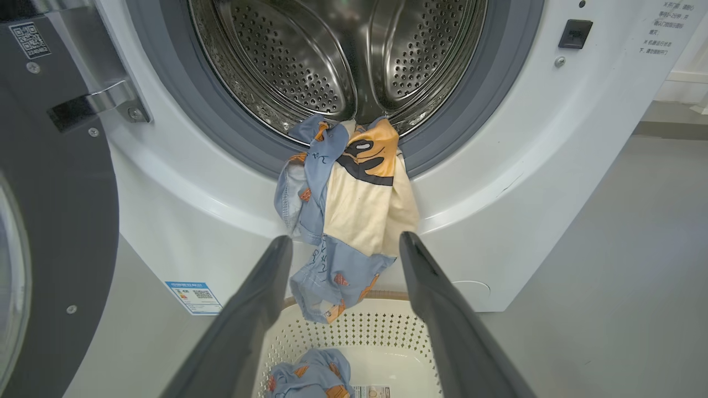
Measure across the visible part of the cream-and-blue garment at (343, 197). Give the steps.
True span ≈ 20.3 cm
Edge pixels: (330, 125), (363, 297)
Apparent span = sqrt((363 - 330)^2 + (297 - 125)^2) = 175 px
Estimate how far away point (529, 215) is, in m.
0.311
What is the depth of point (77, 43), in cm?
19.0
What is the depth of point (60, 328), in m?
0.190
